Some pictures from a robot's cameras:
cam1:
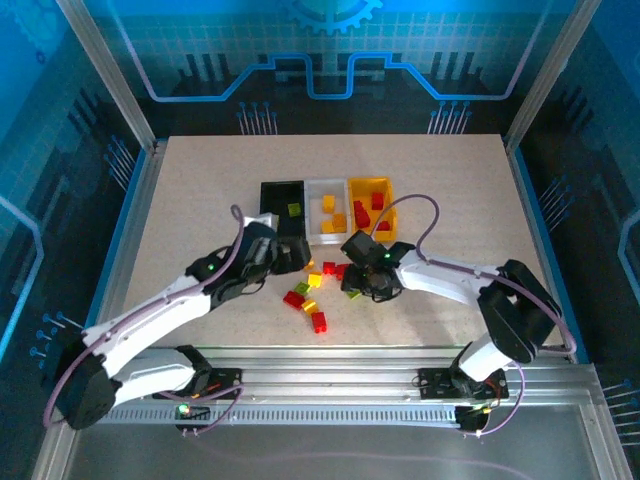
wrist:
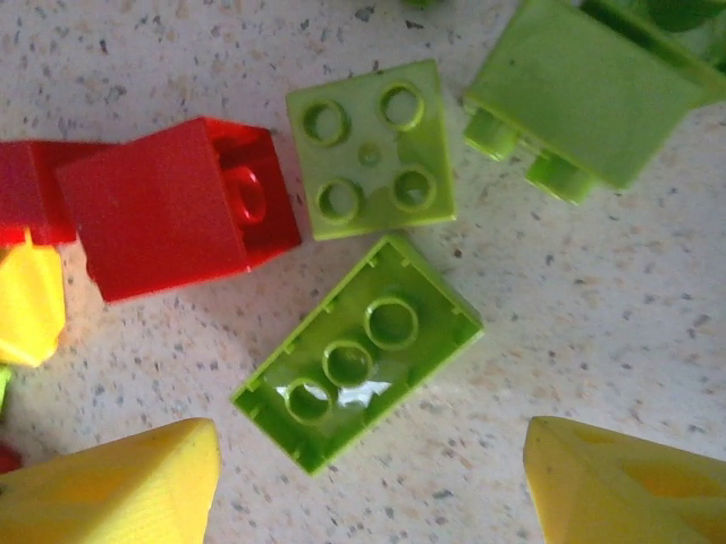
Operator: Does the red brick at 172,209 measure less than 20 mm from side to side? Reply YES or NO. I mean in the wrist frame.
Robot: NO
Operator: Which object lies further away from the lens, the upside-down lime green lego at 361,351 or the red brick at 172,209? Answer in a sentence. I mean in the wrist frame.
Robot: I think the upside-down lime green lego.
